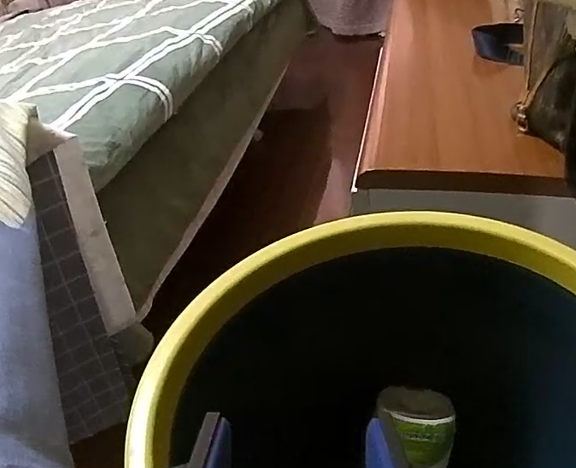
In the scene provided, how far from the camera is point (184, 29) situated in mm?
1209

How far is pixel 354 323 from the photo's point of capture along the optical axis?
0.296 m

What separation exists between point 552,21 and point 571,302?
423 millimetres

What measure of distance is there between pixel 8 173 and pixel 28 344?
160mm

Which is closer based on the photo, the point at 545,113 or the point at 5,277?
the point at 5,277

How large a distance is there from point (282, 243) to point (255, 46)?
1361 millimetres

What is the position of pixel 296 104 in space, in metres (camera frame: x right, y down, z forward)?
(0.038, -0.567, 2.252)

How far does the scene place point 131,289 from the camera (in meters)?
0.908

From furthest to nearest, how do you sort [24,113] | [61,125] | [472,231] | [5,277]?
[61,125], [24,113], [472,231], [5,277]

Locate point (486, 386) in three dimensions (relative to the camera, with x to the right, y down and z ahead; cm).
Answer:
(12.3, 9.2, 29.8)

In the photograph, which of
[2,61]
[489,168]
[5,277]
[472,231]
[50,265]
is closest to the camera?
[5,277]

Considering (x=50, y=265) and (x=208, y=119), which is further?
(x=208, y=119)

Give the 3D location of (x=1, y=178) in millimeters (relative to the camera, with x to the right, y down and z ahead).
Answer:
(-186, -41, 307)

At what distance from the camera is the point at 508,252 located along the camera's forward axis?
0.847ft

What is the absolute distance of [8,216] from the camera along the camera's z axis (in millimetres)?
280

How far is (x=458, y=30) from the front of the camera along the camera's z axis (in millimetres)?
959

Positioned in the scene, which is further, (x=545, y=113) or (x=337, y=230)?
(x=545, y=113)

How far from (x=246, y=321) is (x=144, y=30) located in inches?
48.75

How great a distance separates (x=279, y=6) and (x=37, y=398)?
1775 millimetres

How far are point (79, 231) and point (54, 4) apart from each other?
325.5cm

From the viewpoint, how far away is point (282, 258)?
27.0 cm

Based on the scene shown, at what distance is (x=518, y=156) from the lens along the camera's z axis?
55.5 cm

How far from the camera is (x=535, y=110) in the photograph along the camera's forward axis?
1.842ft
